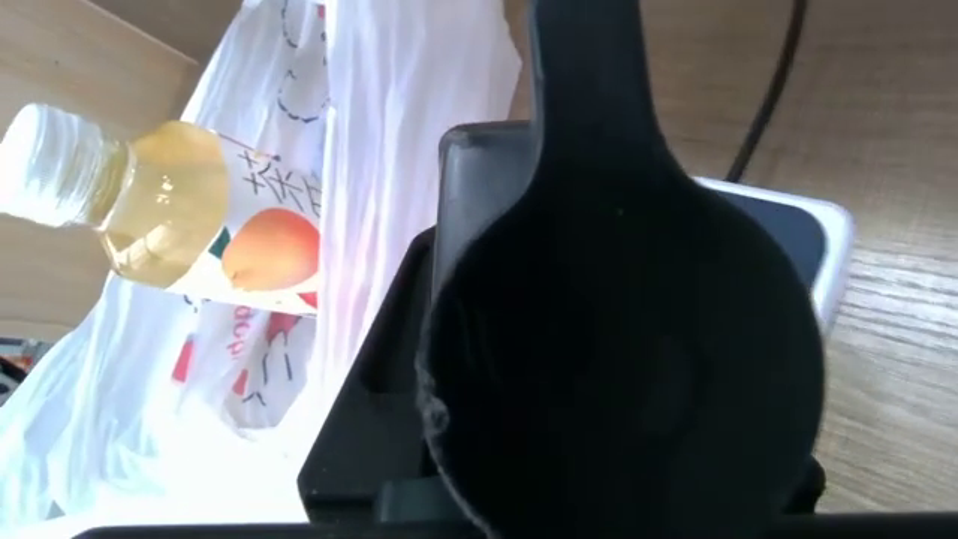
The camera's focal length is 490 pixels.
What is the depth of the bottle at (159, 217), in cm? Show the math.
Physical span ≈ 6.6 cm
Endpoints: (147, 283), (177, 121)
Apparent span = √((177 − 147)² + (283 − 121)²) = 165 px
Distance from the camera = focal length × physical span / apparent span = 490 × 6.6 / 165 = 19.6 cm
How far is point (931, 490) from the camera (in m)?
0.150
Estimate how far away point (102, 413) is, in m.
0.265
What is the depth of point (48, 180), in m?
0.157
